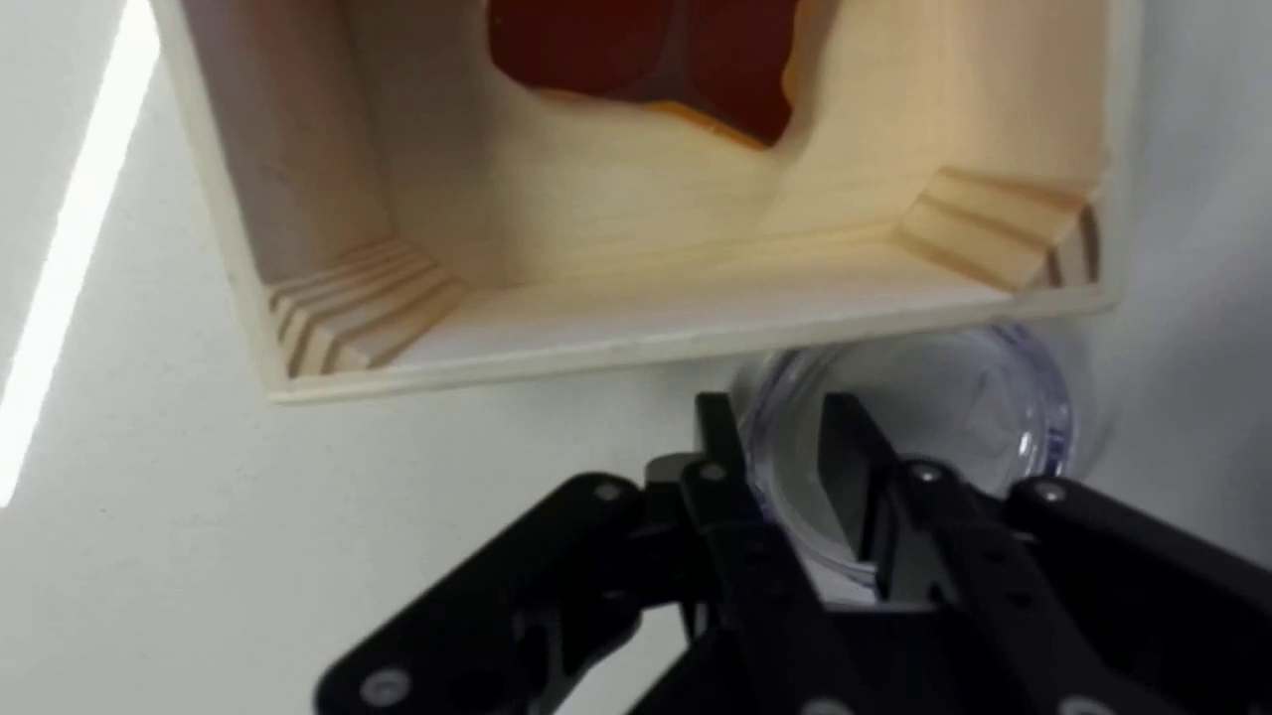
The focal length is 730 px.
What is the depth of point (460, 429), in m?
0.183
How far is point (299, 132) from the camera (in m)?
0.128
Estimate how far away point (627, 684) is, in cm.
20.6
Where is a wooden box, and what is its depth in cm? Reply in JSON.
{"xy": [483, 231], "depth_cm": 16.6}
